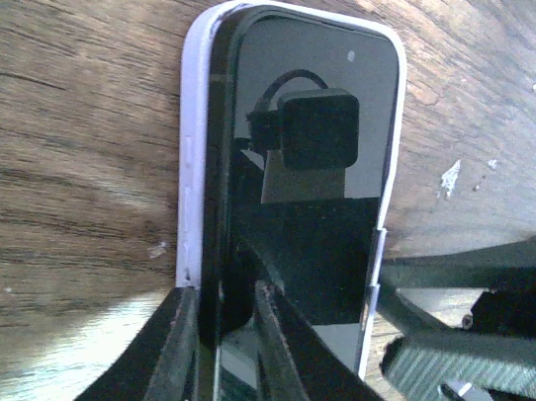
Query: How far must I push the gripper forward so the fingertips line up with the phone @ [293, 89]? Use cm. Number only.
Result: 2.4
Query: vertical offset of the phone from the tool axis in the gripper's own frame? Use cm. Number only. Positive means up.
Result: 4.9
Query: In this wrist-cam shot, is the phone on the left or the right side of the fingers?
Result: right
